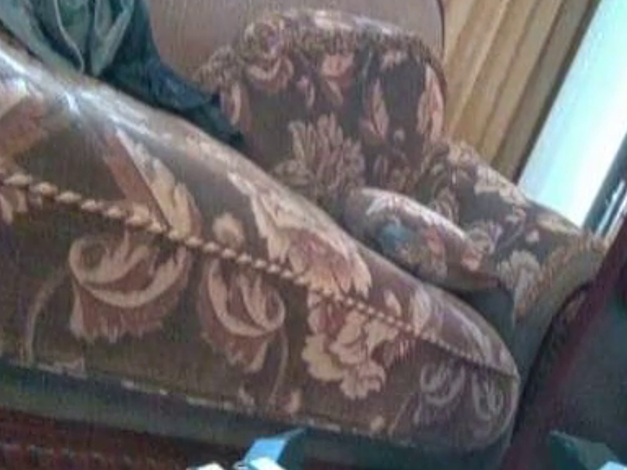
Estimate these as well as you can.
In terms of depth, which comes first from the camera: the point at (x=252, y=327) or the point at (x=467, y=84)? Answer in a sentence.
The point at (x=252, y=327) is in front.
What's the depth of the point at (x=555, y=173) in this frame? Tell me briefly.
Approximately 9.1 feet.
Any idea how far the point at (x=467, y=84) is from the point at (x=555, y=173)? Tell me briefly.
Just about 2.2 feet.
Estimate the camera's range to the point at (x=485, y=226). Answer in a sentence.
The depth is 4.8 feet.
